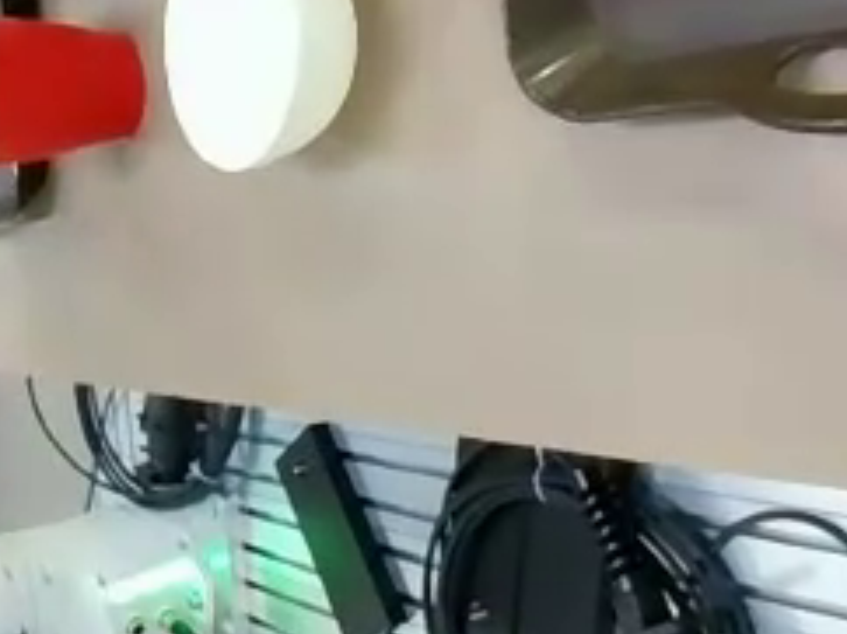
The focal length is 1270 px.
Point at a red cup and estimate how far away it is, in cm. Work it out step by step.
Position in the image: (22, 89)
Opposite edges: (35, 22), (35, 159)
Size in the image = 159 - 22 = 137 px
Physical size ≈ 7.7 cm
Depth = focal length · physical size / size in the image = 1270 · 7.7 / 137 = 71.4 cm
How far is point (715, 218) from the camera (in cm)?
38.9
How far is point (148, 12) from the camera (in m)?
0.689
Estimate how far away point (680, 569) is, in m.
0.602
